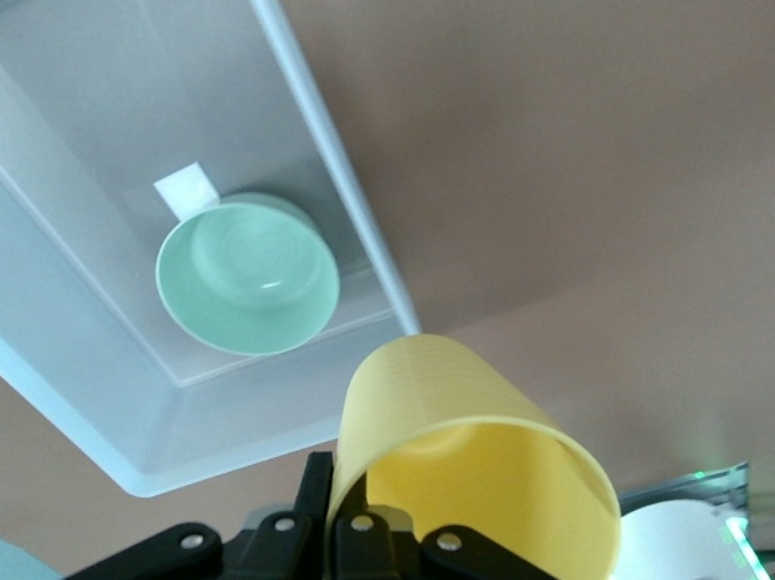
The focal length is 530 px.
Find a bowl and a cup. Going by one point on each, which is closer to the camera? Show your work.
Bowl: pixel (246, 276), depth ≈ 40.2 cm
Cup: pixel (475, 453), depth ≈ 20.1 cm
Comparison: 20.1 < 40.2
Answer: cup
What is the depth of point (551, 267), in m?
0.41
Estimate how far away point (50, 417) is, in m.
0.34
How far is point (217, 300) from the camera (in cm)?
40.6
